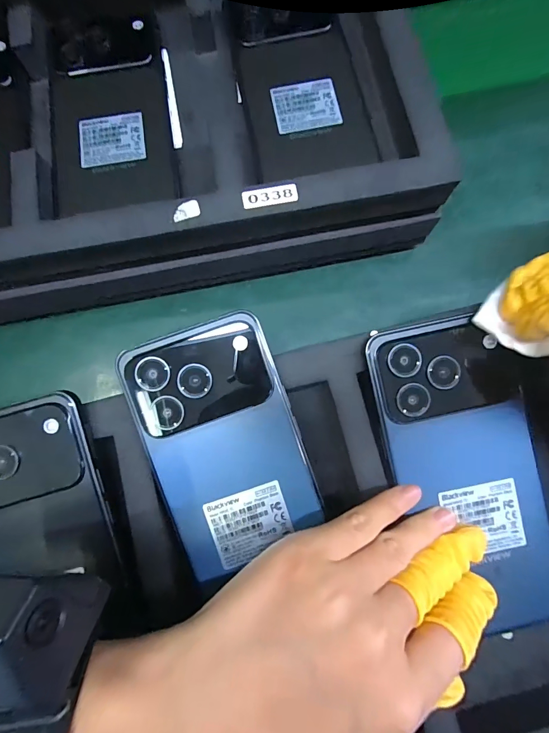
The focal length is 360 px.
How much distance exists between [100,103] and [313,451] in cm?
26.4

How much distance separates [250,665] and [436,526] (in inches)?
4.09

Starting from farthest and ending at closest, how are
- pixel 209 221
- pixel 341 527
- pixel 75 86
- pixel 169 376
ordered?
pixel 75 86, pixel 209 221, pixel 169 376, pixel 341 527

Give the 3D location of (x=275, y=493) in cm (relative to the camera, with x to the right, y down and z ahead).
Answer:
(0.1, 6.5, 18.2)

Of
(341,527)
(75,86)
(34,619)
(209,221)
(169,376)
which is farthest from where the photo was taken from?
(75,86)

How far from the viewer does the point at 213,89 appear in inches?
9.58

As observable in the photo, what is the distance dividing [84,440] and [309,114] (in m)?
0.233

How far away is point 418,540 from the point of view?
0.164m

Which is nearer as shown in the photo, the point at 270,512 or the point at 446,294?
the point at 270,512

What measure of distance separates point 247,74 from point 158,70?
6.1cm

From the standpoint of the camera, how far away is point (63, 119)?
231 millimetres

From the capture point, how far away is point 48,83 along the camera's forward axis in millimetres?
236

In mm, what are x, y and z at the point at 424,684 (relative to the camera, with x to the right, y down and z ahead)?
(51, 108, 122)

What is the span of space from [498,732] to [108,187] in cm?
34.9

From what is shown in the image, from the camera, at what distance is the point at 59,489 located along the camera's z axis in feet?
0.576

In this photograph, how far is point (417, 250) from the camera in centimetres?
26.7

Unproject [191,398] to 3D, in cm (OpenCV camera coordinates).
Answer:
(-4.1, 1.6, 17.6)

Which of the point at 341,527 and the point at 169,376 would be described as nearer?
the point at 341,527

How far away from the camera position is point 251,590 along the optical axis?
5.19 inches

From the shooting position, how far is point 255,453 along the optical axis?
0.599 ft

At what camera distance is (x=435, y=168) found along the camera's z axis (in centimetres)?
19.8

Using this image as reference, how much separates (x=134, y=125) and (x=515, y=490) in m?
0.307

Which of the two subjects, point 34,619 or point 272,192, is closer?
point 34,619
